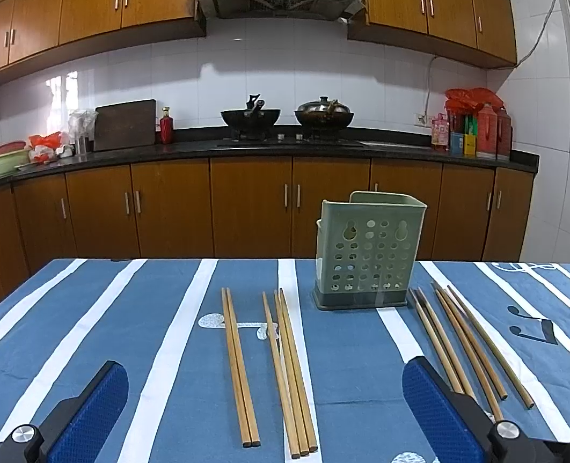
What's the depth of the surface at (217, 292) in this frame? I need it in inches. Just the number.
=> 18.3
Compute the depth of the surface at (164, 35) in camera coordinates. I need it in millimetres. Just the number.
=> 1654
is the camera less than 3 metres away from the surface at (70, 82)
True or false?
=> True
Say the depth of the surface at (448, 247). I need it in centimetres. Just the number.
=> 174.2
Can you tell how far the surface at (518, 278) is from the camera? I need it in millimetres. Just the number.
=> 538
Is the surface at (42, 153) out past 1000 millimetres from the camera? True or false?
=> True
